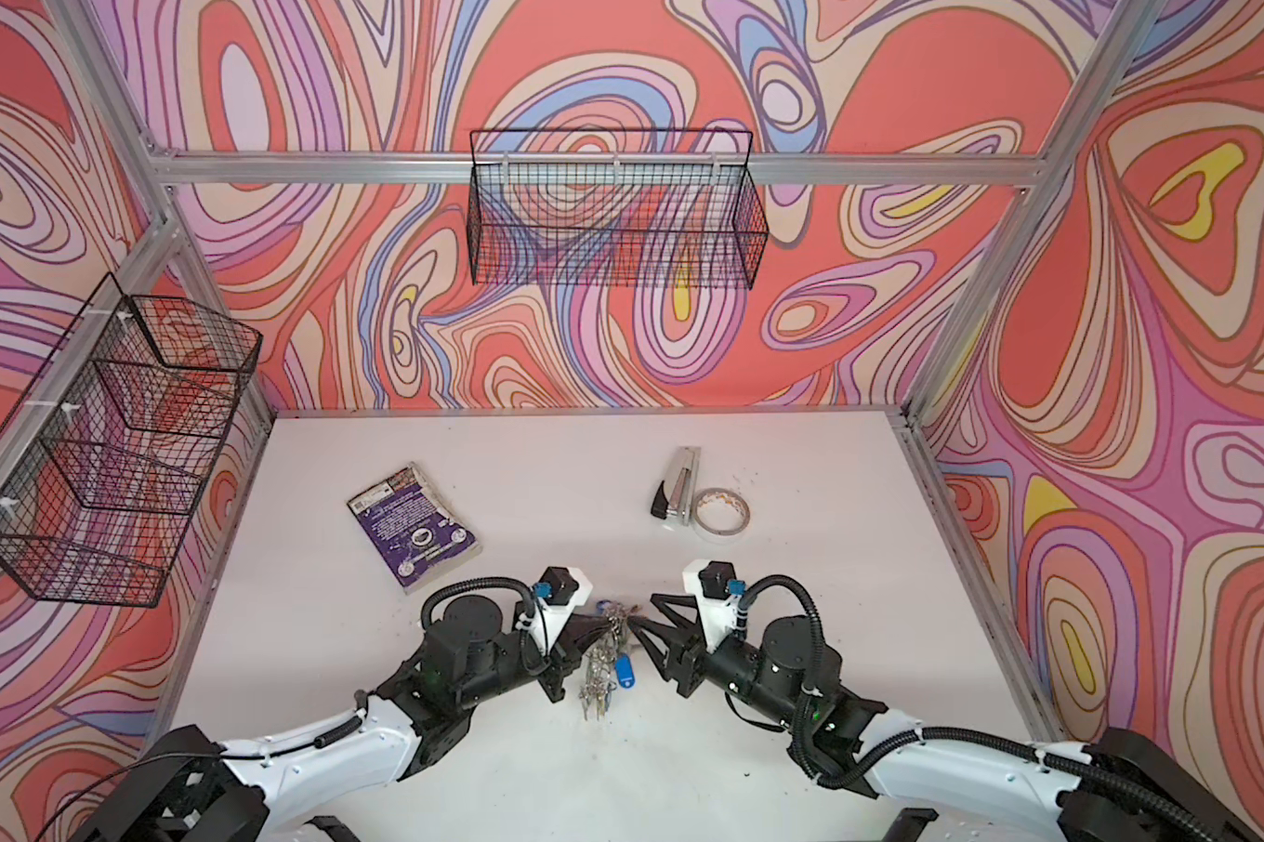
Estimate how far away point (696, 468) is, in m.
1.138
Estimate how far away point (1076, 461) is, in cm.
89.5
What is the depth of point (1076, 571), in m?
0.885
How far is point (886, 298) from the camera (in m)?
1.123
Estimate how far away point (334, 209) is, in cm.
99.0
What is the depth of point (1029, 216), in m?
0.975
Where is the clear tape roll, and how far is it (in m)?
(719, 510), 1.097 m
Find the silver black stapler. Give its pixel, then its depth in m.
(674, 499), 1.091 m
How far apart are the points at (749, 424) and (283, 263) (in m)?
0.839
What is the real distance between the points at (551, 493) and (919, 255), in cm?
68.4
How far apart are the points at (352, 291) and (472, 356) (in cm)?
22.2
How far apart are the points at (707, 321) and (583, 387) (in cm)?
25.1
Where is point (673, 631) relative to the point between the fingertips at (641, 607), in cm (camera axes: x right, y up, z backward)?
2.6, -1.2, 7.2
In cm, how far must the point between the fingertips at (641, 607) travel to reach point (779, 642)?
19.3
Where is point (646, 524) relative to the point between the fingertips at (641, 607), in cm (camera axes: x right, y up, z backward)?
4.0, 7.7, -29.2
